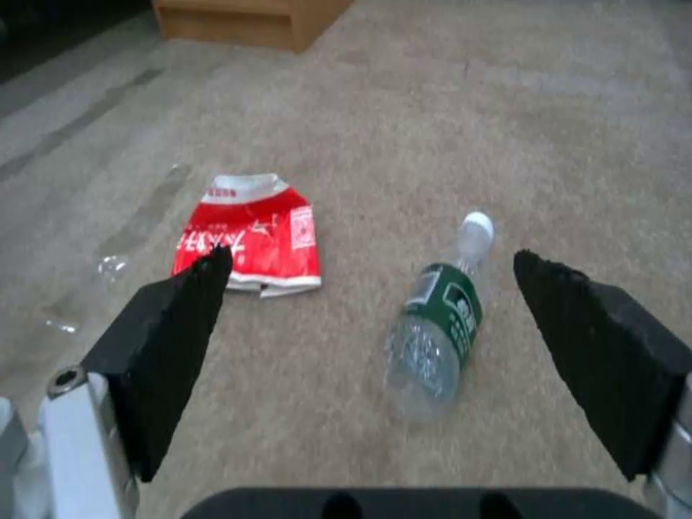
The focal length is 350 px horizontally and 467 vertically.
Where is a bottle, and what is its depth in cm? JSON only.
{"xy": [440, 324], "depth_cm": 25.3}
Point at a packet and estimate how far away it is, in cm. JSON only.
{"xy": [252, 234], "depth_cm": 37.2}
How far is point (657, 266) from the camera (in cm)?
34.2
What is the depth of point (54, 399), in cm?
6.3
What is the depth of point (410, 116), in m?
0.557
